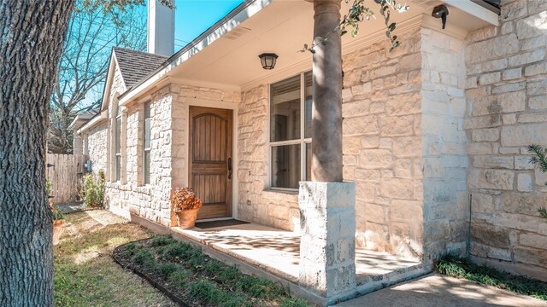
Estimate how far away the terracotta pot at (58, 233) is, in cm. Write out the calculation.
Edge pixels: (60, 219), (53, 245)
Real span ~ 37.5 cm
Span in pixels = sqrt((60 - 53)**2 + (245 - 219)**2) = 27 px
Focal length ~ 340 px
Depth = focal length * real span / span in pixels = 340 * 37.5 / 27 = 472.2 cm
